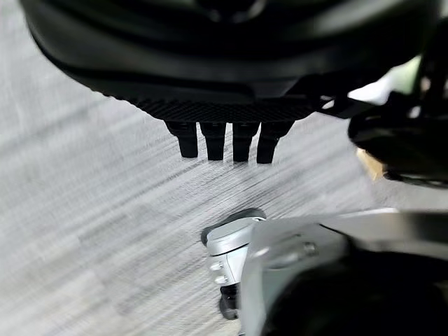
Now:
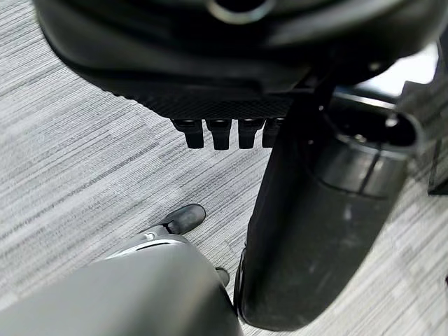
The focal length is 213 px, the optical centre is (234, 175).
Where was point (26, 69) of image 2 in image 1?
hidden
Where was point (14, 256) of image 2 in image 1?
[98, 238]
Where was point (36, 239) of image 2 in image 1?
[118, 224]
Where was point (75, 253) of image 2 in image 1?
[148, 242]
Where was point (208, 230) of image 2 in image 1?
hidden
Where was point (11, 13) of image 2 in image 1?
hidden
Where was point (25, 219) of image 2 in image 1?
[112, 206]
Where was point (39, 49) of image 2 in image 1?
hidden
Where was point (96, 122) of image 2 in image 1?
hidden
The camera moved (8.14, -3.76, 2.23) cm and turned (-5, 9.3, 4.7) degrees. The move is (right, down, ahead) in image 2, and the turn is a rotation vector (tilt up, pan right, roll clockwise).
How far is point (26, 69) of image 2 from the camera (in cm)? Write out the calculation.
Match in image 1: hidden, so can't triangulate
Depth by eye ≈ 51.6 cm
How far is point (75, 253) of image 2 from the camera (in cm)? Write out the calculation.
Match in image 1: (148, 242)
Lens distortion: small
Corrected for the turn = (148, 242) rotated by (5, -9.3, -4.7) degrees = (113, 235)
Parallax in x = 113 - 75 = 38 px
Pixels from centre = 113 - 234 = -121 px
Depth = (focal length · move right - pixels from centre · move ahead) / parallax = (213 · 8.14 - (-121) · 2.23) / 38 = (1733.82 - (-269.83)) / 38 = 2003.65 / 38 = 52.7 cm
